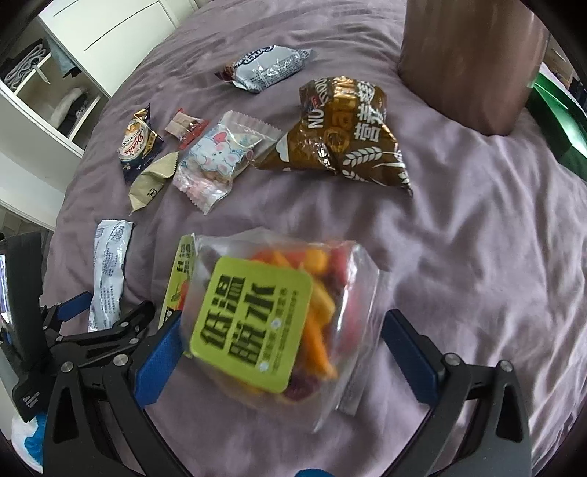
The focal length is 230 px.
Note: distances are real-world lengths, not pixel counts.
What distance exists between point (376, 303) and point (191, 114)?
23.5cm

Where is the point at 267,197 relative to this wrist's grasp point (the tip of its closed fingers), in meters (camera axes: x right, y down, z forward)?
(-0.013, -0.065, 0.004)

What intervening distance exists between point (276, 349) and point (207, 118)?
8.02 inches

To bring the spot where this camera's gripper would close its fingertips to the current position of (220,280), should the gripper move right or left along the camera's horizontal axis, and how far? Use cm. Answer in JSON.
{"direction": "left", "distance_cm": 2.5}

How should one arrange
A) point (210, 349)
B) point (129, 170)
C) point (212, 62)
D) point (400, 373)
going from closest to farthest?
point (210, 349) → point (400, 373) → point (129, 170) → point (212, 62)

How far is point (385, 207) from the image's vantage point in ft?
0.376

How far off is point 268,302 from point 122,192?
221 mm

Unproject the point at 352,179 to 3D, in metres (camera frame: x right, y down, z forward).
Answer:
(0.037, -0.038, 0.121)

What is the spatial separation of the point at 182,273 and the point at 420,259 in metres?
0.135

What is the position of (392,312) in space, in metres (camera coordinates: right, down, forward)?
(0.049, 0.031, 0.094)

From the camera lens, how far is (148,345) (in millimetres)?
72

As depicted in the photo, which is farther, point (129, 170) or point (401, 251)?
point (129, 170)

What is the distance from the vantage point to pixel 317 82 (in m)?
0.105

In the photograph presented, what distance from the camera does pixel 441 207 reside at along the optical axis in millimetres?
107

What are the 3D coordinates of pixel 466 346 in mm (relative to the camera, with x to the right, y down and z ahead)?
(97, 55, 84)

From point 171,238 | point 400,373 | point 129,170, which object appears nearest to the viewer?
point 400,373

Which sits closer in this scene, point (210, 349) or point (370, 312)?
point (210, 349)

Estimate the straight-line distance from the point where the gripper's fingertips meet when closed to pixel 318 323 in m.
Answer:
0.065

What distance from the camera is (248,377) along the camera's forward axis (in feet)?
0.207

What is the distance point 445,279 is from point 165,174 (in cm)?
20.5

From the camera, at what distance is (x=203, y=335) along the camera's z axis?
7.2 cm

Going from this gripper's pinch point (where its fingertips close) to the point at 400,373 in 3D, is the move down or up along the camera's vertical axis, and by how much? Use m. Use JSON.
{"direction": "down", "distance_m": 0.028}

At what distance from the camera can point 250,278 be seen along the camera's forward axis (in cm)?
7.4

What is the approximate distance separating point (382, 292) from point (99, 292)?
0.664 ft

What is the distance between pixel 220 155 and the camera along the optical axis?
13.5cm

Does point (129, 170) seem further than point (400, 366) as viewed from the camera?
Yes

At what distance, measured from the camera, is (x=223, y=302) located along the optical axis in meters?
0.074
